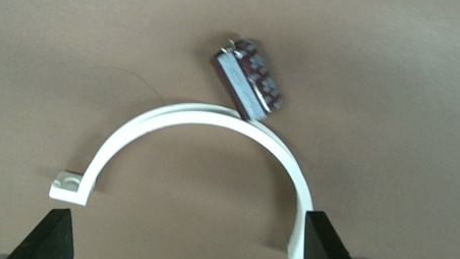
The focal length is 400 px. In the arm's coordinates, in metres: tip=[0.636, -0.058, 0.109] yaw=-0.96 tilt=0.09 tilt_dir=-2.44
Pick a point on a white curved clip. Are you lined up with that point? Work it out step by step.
White curved clip: at (189, 119)
Spot straight below the gripper: (196, 141)
Gap right in the image ~ -0.003 m
Gap up in the image ~ 0.023 m
Image right, in the arm's axes = (cos(yaw), sin(yaw)) = (cos(-0.96), sin(-0.96)) = (0.574, -0.819)
Image up, in the arm's axes = (-sin(yaw), cos(yaw)) = (0.819, 0.574)
Move = gap right * image right + gap up * image up = -0.003 * (0.574, -0.819) + 0.023 * (0.819, 0.574) = (0.017, 0.016) m
Target = tip + move = (0.636, -0.058) + (0.017, 0.016) = (0.653, -0.042) m
Distance to move = sqrt(0.017**2 + 0.016**2) = 0.023 m
Lined up (within 0.02 m)? 0.023 >= 0.02, so no
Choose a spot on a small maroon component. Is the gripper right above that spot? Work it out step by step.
Small maroon component: at (244, 79)
Spot straight below the gripper: (196, 141)
Gap right in the image ~ 0.032 m
Gap up in the image ~ 0.049 m
Image right, in the arm's axes = (cos(yaw), sin(yaw)) = (cos(-0.96), sin(-0.96)) = (0.574, -0.819)
Image up, in the arm's axes = (-sin(yaw), cos(yaw)) = (0.819, 0.574)
Move = gap right * image right + gap up * image up = 0.032 * (0.574, -0.819) + 0.049 * (0.819, 0.574) = (0.058, 0.002) m
Target = tip + move = (0.636, -0.058) + (0.058, 0.002) = (0.694, -0.056) m
Distance to move = sqrt(0.058**2 + 0.002**2) = 0.058 m
Lined up (within 0.02 m)? 0.058 >= 0.02, so no
